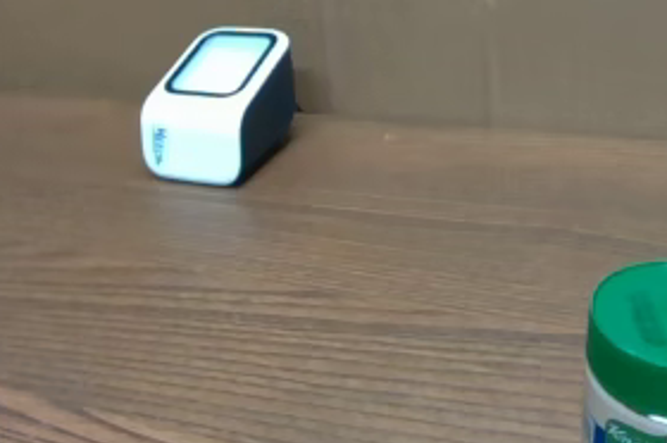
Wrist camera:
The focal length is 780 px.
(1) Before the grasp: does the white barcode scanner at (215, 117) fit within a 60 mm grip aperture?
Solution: no
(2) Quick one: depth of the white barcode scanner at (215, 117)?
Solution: 0.567 m
